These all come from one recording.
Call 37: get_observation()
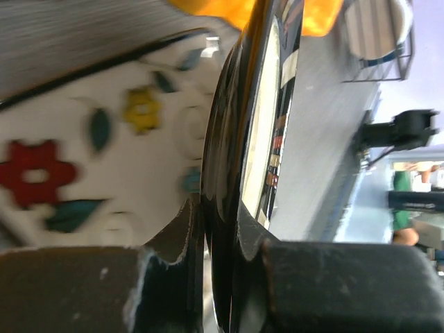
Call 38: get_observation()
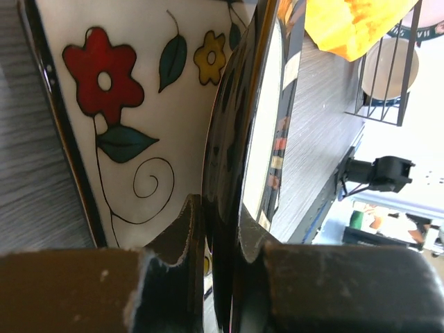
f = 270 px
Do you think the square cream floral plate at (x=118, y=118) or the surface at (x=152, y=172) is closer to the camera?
the square cream floral plate at (x=118, y=118)
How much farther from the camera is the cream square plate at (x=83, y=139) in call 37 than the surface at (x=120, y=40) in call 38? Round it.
2 in
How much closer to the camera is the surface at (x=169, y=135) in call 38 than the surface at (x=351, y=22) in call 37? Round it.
15 in
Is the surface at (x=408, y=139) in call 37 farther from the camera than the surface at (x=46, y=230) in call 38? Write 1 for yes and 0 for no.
1
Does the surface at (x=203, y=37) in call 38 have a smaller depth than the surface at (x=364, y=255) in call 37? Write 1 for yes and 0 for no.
0
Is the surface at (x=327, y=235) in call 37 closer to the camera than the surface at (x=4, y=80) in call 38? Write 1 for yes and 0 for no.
0
